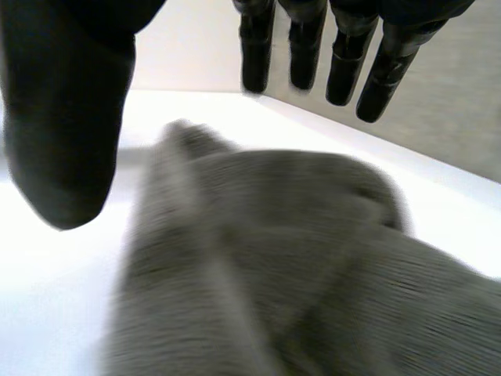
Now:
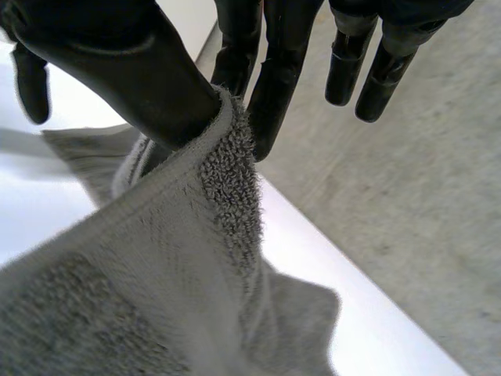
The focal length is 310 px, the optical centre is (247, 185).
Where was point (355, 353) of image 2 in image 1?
out of view
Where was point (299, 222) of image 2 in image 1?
[477, 184]
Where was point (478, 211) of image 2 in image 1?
out of view
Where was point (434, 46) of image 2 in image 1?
out of view
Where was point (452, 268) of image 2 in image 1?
out of view
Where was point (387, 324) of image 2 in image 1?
out of view
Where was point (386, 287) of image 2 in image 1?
out of view
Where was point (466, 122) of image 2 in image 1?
out of view
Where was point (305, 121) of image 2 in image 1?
[436, 50]
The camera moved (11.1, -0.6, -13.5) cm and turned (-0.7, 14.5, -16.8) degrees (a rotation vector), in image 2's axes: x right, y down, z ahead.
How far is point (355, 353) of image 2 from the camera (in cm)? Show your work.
Match in image 1: out of view, so can't triangulate
Depth by eye ≈ 43.9 cm
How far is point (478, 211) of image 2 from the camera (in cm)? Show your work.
Match in image 1: out of view, so can't triangulate
Depth by eye ≈ 57.3 cm
